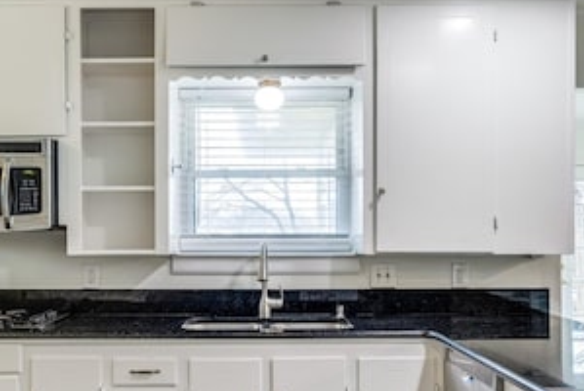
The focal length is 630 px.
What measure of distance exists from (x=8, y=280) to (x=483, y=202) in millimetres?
2440

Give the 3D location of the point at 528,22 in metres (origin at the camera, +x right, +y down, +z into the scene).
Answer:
(1.13, -0.82, 3.13)

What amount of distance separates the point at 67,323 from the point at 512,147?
2.27 meters

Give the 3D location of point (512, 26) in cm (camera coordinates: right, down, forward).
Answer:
(105, -80, 312)

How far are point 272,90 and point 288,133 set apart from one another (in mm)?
417

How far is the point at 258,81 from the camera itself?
3.08 m

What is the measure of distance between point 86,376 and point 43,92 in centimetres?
135

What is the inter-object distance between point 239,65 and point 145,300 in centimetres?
128

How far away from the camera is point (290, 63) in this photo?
305cm

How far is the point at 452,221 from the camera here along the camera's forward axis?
3060mm

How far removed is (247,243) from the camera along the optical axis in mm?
3303

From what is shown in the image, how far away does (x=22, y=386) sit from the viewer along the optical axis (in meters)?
2.57

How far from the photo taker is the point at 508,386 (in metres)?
2.02

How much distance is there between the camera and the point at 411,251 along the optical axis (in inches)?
120

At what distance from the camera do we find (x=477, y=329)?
2741 mm

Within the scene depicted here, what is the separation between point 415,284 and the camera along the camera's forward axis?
10.8ft

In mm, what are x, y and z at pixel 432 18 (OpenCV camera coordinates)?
(666, -837, 3095)

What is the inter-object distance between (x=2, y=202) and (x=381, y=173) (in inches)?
69.5
